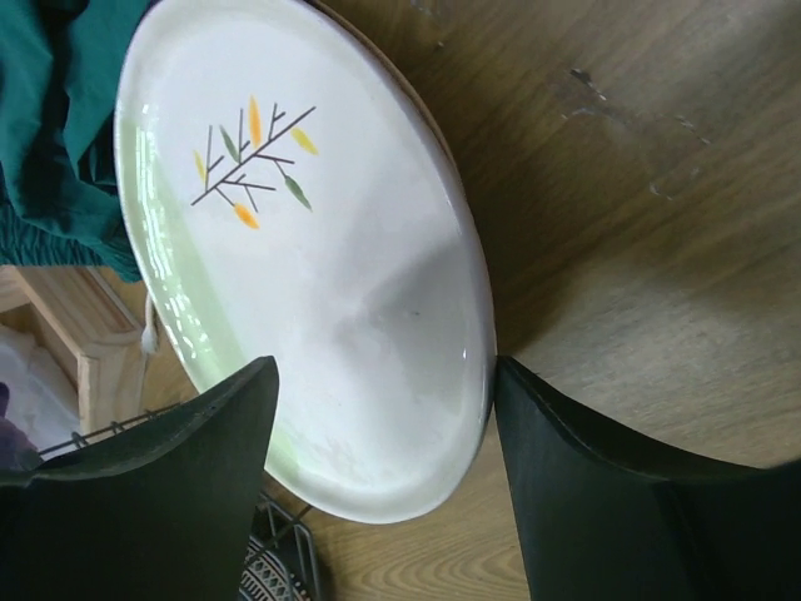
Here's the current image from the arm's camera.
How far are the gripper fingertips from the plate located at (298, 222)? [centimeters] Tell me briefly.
Approximately 7.7 centimetres.

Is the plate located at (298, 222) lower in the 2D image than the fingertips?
No.

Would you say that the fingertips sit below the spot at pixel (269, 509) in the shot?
No.

